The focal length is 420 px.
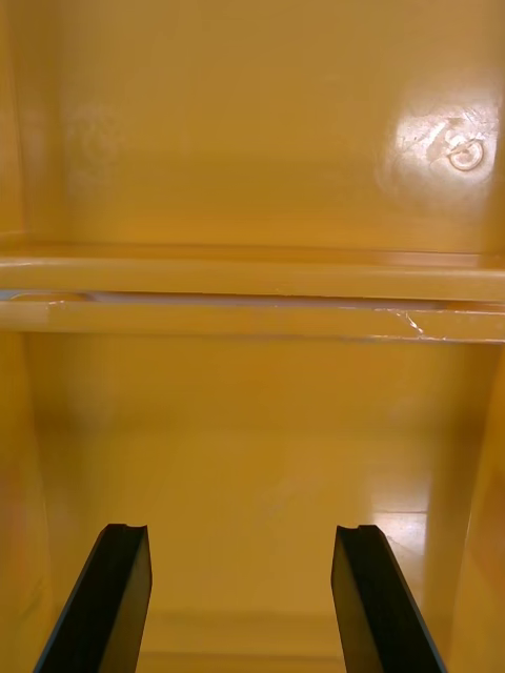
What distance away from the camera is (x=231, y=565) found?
0.303 metres

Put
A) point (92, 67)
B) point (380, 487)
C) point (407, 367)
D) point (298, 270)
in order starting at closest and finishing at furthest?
point (298, 270) < point (92, 67) < point (407, 367) < point (380, 487)

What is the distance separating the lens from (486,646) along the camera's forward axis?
0.905 ft

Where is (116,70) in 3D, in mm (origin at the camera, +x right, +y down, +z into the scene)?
(-70, -146, 226)

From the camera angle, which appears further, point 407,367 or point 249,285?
point 407,367

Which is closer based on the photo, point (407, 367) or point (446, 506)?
point (407, 367)

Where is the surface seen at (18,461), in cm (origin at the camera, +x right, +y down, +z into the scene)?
(-14.5, 8.0, 26.5)

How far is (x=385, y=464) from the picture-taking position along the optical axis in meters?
0.284

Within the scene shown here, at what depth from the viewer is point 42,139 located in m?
0.234

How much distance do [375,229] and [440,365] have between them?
3.84 inches

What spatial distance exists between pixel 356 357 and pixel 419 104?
0.150m

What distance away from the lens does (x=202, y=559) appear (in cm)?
30.2

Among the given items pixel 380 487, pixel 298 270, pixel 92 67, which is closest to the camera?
pixel 298 270

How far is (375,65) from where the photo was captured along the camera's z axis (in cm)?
22.5

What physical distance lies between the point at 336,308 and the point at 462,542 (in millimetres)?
226

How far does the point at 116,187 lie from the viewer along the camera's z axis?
24.1 cm

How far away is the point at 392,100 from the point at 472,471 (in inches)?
9.62

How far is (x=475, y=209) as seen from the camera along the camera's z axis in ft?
0.802

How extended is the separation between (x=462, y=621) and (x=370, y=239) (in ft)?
0.962

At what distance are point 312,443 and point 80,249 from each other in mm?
191

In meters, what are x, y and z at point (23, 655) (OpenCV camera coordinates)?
(-0.144, 0.210, 0.270)

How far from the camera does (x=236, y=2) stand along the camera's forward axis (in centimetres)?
21.8

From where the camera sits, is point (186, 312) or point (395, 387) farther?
point (395, 387)
